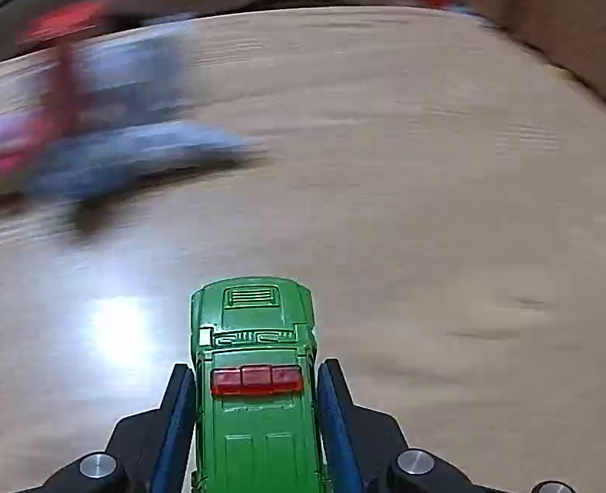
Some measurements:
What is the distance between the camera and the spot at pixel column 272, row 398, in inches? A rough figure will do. Somewhere near 4 inches.
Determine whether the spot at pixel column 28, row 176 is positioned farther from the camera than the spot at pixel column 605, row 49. No.
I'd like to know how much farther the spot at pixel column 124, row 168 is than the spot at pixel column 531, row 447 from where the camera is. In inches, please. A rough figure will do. Looks like 2 inches.
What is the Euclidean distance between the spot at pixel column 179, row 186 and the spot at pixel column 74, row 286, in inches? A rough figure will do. ~3 inches
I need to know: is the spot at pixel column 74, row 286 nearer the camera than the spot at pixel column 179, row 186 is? Yes.
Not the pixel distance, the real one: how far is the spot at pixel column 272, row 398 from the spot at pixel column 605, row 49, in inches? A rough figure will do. Straight line: 79 inches.
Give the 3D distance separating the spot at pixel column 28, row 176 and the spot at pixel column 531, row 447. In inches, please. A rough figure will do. ~12 inches
